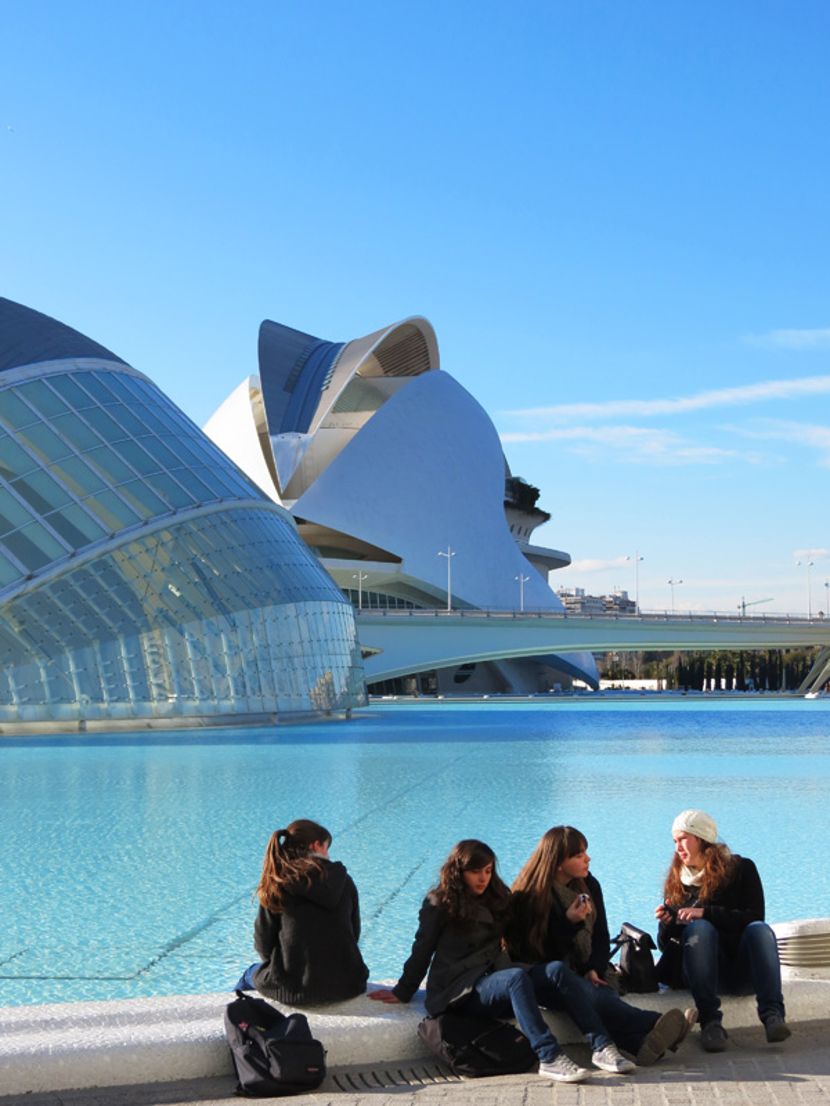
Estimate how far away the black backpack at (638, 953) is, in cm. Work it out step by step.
Endpoints: (627, 921), (636, 993)
Actual size ≈ 30.8 cm
Size in the image = √((636 − 627)² + (993 − 921)²) = 73 px
Focal length ≈ 1220 px
Depth = focal length × actual size / size in the image = 1220 × 30.8 / 73 = 514.7 cm
